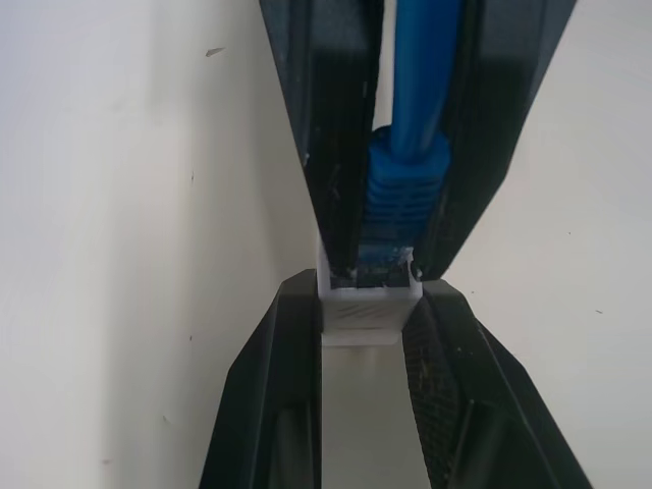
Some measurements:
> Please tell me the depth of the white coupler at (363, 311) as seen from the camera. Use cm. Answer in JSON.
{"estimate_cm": 8.3}
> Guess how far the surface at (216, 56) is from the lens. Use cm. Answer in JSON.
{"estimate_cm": 13.8}
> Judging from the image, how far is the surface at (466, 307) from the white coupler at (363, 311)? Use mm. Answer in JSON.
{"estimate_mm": 20}
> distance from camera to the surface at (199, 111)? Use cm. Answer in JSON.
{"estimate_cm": 13.3}
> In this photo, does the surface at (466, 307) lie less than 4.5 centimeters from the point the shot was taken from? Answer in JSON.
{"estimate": false}
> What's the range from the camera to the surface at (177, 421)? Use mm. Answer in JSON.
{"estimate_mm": 106}
